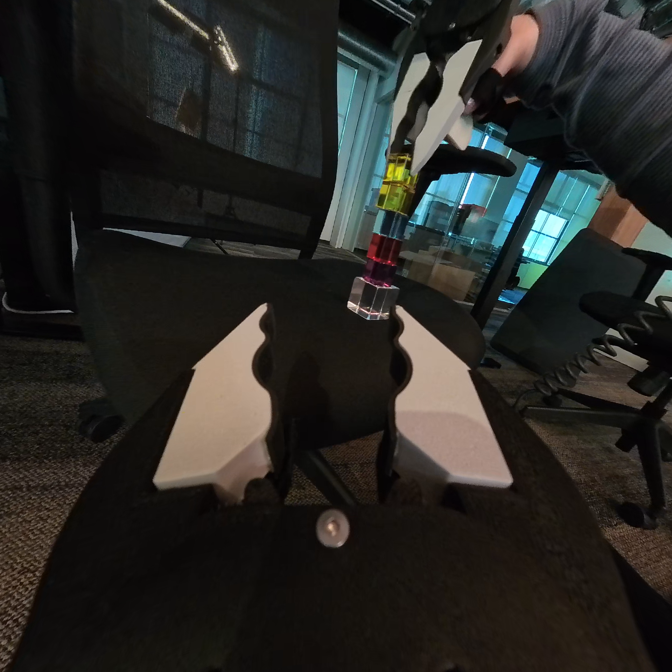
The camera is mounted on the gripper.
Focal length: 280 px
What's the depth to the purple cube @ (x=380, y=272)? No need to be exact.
12 in
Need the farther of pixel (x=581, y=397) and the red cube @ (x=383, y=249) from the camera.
pixel (x=581, y=397)
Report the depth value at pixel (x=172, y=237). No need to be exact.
32 in
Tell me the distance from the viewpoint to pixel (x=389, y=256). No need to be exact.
12 in
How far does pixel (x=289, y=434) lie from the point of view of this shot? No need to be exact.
7 in
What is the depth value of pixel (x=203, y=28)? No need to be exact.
17 in
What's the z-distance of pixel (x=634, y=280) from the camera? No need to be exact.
60 in
